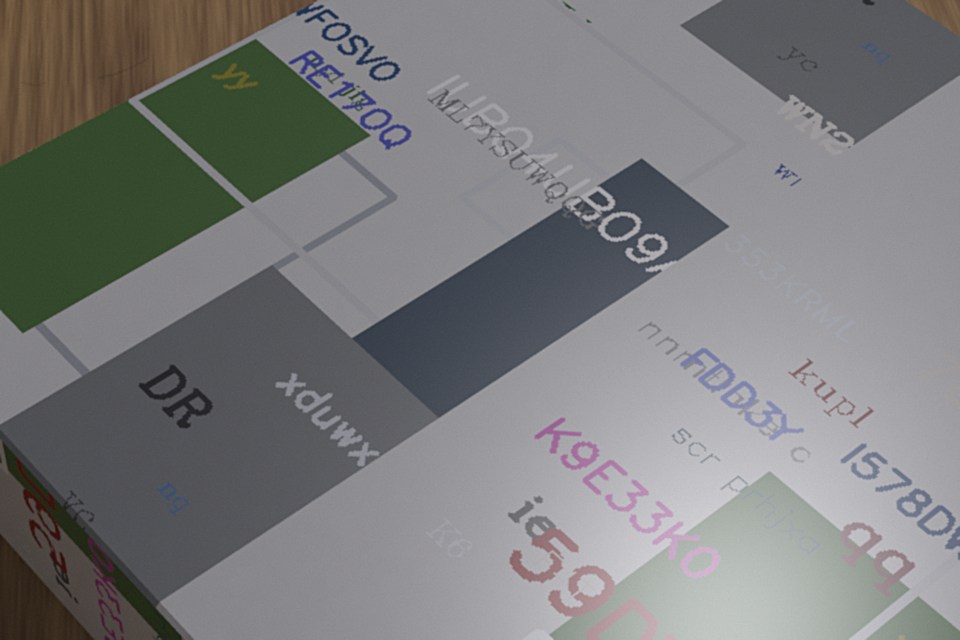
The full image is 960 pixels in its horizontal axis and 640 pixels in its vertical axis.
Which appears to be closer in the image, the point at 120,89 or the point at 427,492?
the point at 427,492

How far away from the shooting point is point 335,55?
0.40 metres

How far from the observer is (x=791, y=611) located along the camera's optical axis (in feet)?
1.06

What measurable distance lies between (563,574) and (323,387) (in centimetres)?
5.2

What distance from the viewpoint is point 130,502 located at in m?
0.33

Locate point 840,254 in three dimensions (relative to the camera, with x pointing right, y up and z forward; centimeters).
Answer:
(6.3, 1.1, 37.4)

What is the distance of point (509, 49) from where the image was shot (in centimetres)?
40.6

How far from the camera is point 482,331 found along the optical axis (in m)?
0.36

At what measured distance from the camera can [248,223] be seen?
1.226 ft

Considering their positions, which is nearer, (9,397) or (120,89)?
(9,397)

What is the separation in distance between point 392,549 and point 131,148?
9.9 centimetres

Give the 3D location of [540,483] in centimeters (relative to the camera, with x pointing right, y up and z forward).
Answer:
(0.9, -2.6, 33.9)

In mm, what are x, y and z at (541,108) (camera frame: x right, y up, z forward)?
(11, 39, 396)

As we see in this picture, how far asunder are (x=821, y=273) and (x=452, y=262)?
0.06 meters

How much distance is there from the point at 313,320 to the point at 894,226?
0.10 m

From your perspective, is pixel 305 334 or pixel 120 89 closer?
pixel 305 334

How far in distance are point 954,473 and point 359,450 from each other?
0.10 meters

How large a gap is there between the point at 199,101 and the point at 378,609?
115 millimetres

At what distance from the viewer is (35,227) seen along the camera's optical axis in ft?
1.22

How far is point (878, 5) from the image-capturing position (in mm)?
419

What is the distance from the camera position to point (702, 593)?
32.6cm
